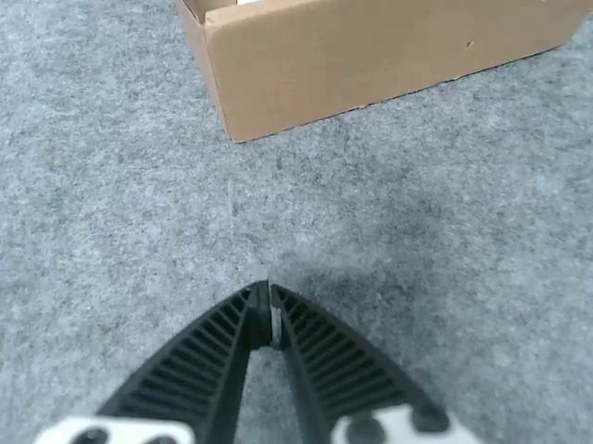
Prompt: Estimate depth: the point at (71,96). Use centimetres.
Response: In this image, the depth of the point at (71,96) is roughly 21.2 centimetres.

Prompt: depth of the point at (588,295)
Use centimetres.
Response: Measured from the camera, the point at (588,295) is 16.7 centimetres away.

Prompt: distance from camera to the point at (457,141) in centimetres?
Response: From the viewpoint of this photo, the point at (457,141) is 19.9 centimetres away.

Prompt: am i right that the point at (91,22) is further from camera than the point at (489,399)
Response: Yes

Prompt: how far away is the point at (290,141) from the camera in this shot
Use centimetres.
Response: The depth of the point at (290,141) is 20.0 centimetres.

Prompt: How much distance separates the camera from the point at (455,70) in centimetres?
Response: The camera is separated from the point at (455,70) by 20.8 centimetres.

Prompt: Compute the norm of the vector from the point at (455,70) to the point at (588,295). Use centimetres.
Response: The point at (455,70) and the point at (588,295) are 11.8 centimetres apart.

